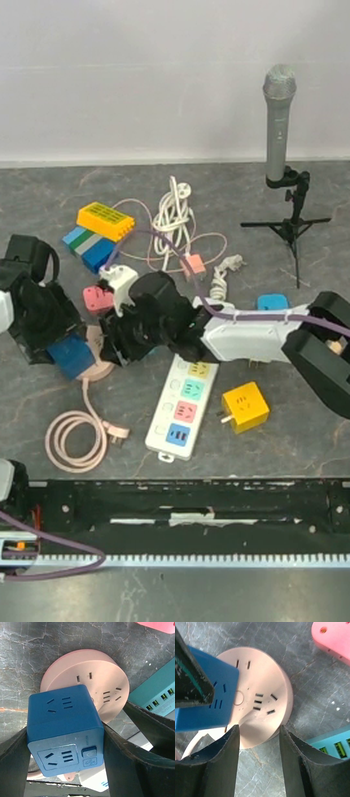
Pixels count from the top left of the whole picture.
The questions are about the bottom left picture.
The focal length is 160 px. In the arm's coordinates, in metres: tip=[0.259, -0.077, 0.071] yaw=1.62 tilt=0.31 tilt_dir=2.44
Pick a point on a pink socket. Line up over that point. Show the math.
Pink socket: at (93, 676)
Spot straight below the gripper: (66, 729)
Error right in the image ≈ 0.034 m
Error up in the image ≈ 0.036 m
Image right, in the arm's axes = (cos(yaw), sin(yaw)) = (cos(1.62), sin(1.62)) = (-0.049, 0.999)
Image up, in the arm's axes = (-sin(yaw), cos(yaw)) = (-0.999, -0.049)
Move = error right · image right + error up · image up = 0.034 · (-0.049, 0.999) + 0.036 · (-0.999, -0.049) = (-0.038, 0.032) m
Goal = tip + move = (0.259, -0.077) + (-0.038, 0.032) = (0.221, -0.045) m
Distance to move = √((-0.038)² + 0.032²) = 0.050 m
Lined up before the move (within 0.02 m)? 0.050 ≥ 0.02, so no
